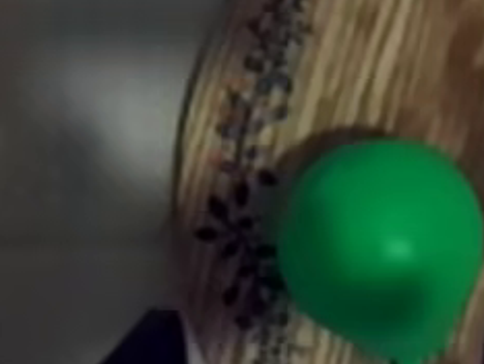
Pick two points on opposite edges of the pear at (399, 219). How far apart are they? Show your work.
Physical size ≈ 7.3 cm
Endpoints: (324, 328), (446, 153)
Apparent size = √((446 - 324)² + (328 - 153)²) = 213 px
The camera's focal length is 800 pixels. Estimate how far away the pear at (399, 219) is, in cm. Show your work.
Depth = focal length × physical size / apparent size = 800 × 7.3 / 213 = 27.4 cm
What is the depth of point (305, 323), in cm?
29.1
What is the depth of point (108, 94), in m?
0.297
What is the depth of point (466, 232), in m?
0.264
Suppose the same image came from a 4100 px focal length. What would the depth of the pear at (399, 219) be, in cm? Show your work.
Depth = focal length × physical size / apparent size = 4100 × 7.3 / 213 = 140.5 cm
